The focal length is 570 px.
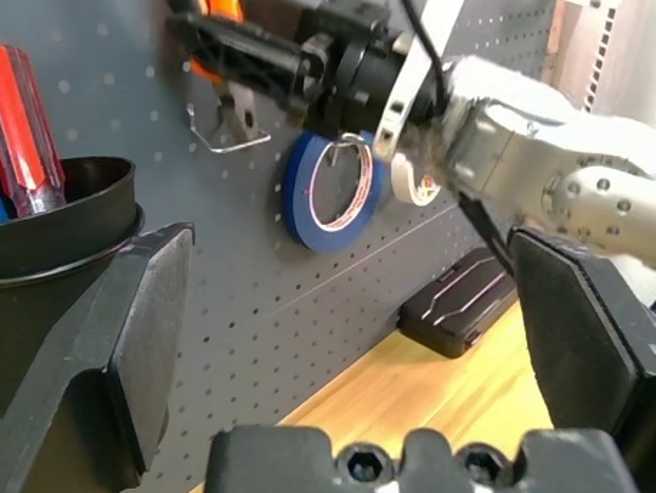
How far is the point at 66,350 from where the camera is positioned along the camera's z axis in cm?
8.0

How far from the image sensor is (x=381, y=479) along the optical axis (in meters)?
0.062

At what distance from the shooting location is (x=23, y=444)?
67mm

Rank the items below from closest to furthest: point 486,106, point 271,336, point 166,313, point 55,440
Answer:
point 55,440 → point 166,313 → point 486,106 → point 271,336

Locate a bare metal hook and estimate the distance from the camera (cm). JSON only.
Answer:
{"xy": [232, 148], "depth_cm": 35.6}

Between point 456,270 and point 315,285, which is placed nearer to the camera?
point 315,285

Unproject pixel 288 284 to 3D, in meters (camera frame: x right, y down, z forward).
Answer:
(-0.033, 0.030, 0.461)

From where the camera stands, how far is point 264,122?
37.9 centimetres

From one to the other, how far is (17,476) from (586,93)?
0.931 meters

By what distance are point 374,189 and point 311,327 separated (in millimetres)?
135

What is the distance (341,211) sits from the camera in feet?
1.584

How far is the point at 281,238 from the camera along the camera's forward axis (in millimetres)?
434

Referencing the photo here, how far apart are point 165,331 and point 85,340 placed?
0.024 m

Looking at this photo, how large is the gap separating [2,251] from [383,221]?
1.323ft

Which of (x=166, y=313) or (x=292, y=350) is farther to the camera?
(x=292, y=350)

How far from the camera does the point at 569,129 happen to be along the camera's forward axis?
243 millimetres

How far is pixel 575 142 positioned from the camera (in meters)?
0.241

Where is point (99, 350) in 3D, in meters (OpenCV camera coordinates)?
(-0.033, 0.015, 0.081)
